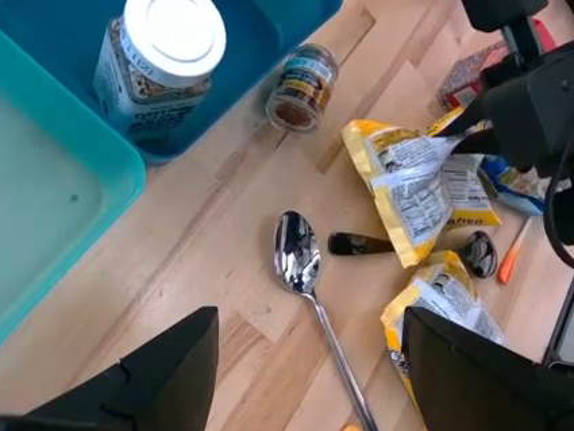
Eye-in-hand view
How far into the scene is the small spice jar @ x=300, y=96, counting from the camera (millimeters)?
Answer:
Approximately 302 millimeters.
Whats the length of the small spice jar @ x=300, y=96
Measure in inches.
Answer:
Approximately 2.5 inches.
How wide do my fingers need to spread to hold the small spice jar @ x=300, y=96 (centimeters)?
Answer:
Approximately 3.7 centimeters.
